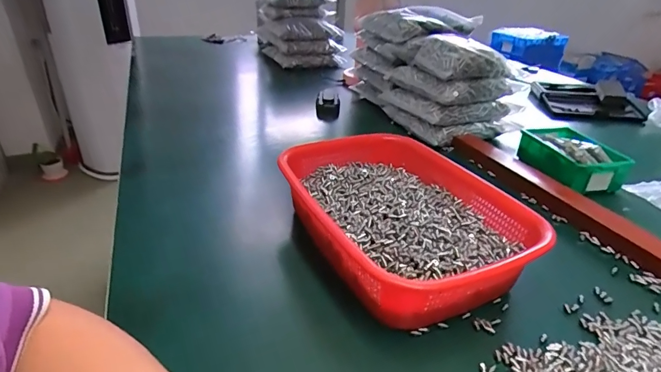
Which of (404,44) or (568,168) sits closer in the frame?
(568,168)

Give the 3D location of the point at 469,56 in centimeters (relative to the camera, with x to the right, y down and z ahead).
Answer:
(23.6, -22.0, 67.4)

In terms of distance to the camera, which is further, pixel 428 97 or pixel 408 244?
pixel 428 97

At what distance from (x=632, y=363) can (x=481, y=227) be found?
0.17 m

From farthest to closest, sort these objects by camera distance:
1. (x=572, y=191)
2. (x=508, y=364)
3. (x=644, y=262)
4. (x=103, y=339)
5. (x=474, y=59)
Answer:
1. (x=474, y=59)
2. (x=572, y=191)
3. (x=644, y=262)
4. (x=508, y=364)
5. (x=103, y=339)

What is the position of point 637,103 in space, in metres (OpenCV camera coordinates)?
(0.734, -0.198, 0.947)

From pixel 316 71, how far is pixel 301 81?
5.6 centimetres

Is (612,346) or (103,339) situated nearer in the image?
(103,339)

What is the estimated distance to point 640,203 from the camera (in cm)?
58.1

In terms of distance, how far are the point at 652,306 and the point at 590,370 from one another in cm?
14.0

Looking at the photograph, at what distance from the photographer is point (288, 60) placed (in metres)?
1.16

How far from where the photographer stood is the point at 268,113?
1.37 metres

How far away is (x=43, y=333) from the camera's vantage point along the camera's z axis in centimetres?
25.5

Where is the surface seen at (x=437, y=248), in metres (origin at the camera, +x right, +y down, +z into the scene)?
(0.105, 0.061, 0.386)

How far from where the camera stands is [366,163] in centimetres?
55.5

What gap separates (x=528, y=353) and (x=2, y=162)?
2.20 meters

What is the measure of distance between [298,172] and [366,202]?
0.367 ft

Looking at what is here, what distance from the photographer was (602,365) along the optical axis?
323 millimetres

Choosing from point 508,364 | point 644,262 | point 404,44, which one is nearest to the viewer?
point 508,364

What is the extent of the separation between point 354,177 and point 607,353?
1.011ft

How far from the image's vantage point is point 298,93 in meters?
1.27

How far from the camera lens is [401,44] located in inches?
29.59

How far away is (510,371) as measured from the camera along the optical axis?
32.0 centimetres
